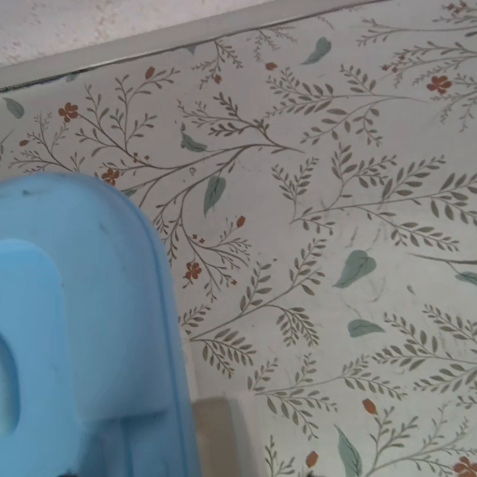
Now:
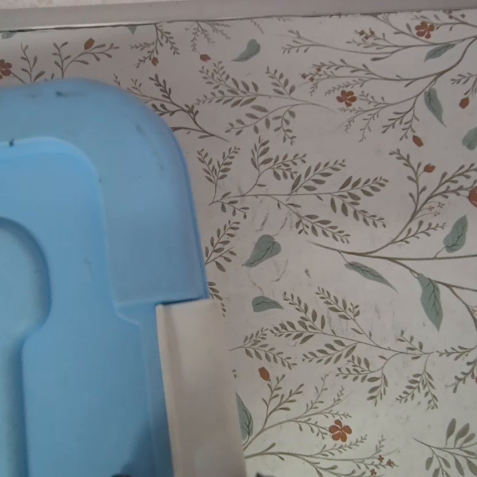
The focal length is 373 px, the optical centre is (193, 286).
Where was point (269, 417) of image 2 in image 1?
[380, 455]
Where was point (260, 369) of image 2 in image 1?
[365, 401]
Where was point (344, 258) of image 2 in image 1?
[454, 268]
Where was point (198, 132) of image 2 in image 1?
[270, 147]
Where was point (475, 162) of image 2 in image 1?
out of view
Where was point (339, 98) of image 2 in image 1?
[430, 86]
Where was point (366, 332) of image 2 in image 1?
out of view
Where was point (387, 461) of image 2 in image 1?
out of view
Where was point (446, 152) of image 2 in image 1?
out of view
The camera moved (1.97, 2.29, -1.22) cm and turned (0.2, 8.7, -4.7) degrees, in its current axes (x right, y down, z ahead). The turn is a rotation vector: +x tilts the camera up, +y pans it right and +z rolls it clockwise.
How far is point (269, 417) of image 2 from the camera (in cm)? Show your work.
Same point in image 1: (380, 455)
Lens distortion: small, but non-square pixels can throw off triangulation
Estimated depth ≈ 26.8 cm
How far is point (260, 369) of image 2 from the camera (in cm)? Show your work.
Same point in image 1: (365, 401)
Lens distortion: small, but non-square pixels can throw off triangulation
Estimated depth ≈ 27.4 cm
